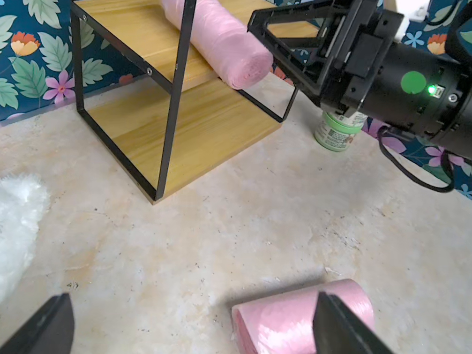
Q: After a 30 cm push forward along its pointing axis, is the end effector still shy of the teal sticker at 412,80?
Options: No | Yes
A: No
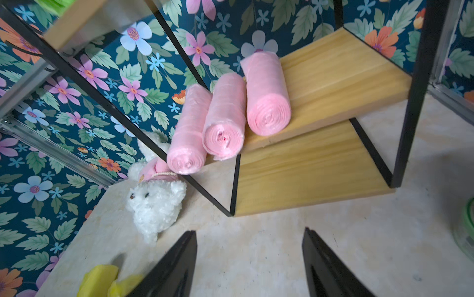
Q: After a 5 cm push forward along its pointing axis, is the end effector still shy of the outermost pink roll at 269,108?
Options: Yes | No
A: Yes
